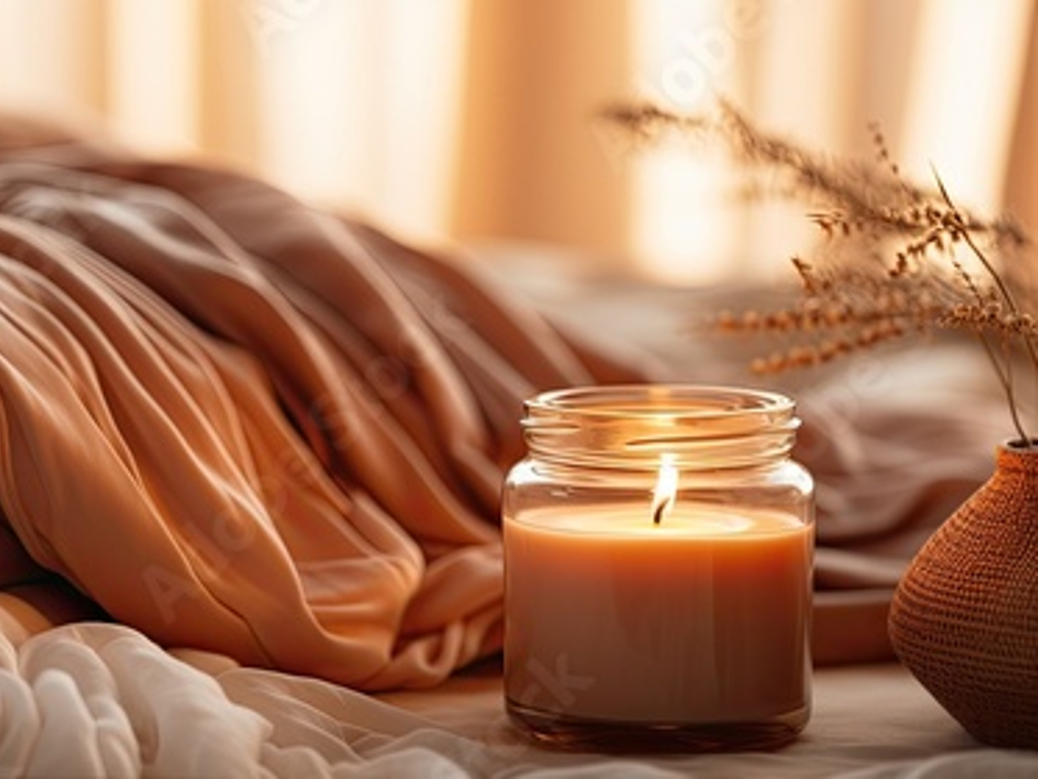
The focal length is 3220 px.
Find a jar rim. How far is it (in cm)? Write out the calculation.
Position in the image: (660, 424)
Opposite edges: (521, 424), (800, 424)
Apparent span = 800 - 521 = 279 px
Real span ≈ 7.6 cm
Depth = focal length * real span / apparent span = 3220 * 7.6 / 279 = 87.7 cm
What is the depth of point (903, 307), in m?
0.889
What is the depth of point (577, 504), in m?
0.893
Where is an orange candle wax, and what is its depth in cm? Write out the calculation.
Position in the image: (658, 613)
Opposite edges: (507, 610), (808, 616)
Apparent span = sqrt((808 - 507)^2 + (616 - 610)^2) = 301 px
Real span ≈ 8.1 cm
Depth = focal length * real span / apparent span = 3220 * 8.1 / 301 = 86.7 cm
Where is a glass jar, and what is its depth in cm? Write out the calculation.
Position in the image: (658, 571)
Opposite edges: (658, 749), (660, 388)
Apparent span = sqrt((660 - 658)^2 + (749 - 388)^2) = 361 px
Real span ≈ 9.8 cm
Depth = focal length * real span / apparent span = 3220 * 9.8 / 361 = 87.4 cm
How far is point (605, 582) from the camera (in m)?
0.869
